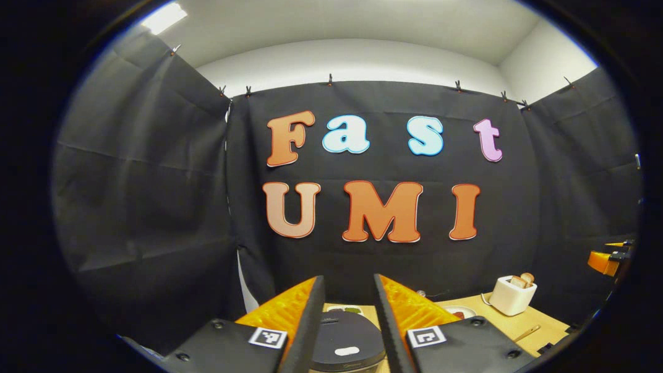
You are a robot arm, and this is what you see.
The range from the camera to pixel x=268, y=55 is 117 cm.
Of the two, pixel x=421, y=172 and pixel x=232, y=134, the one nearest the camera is pixel x=421, y=172.
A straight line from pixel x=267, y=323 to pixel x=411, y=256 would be 90 cm long.
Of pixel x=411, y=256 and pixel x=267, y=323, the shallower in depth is pixel x=267, y=323.
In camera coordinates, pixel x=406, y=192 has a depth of 85 cm.
